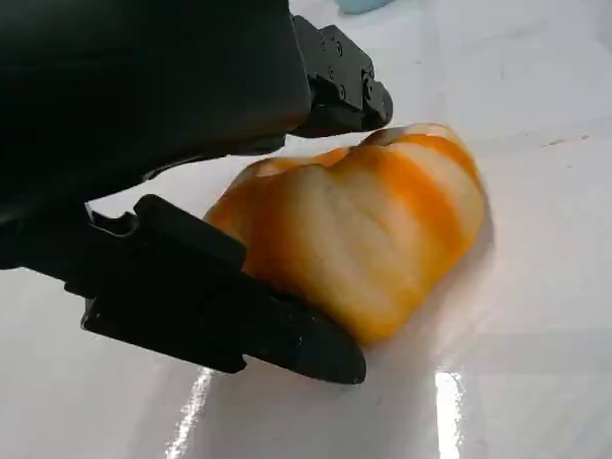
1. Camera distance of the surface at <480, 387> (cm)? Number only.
11.1
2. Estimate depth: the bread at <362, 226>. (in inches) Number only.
4.7
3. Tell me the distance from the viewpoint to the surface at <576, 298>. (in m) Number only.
0.115
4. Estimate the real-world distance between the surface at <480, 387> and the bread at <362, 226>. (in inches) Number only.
2.2
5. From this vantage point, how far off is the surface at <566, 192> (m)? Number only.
0.140
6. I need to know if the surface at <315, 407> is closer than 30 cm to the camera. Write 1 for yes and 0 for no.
1
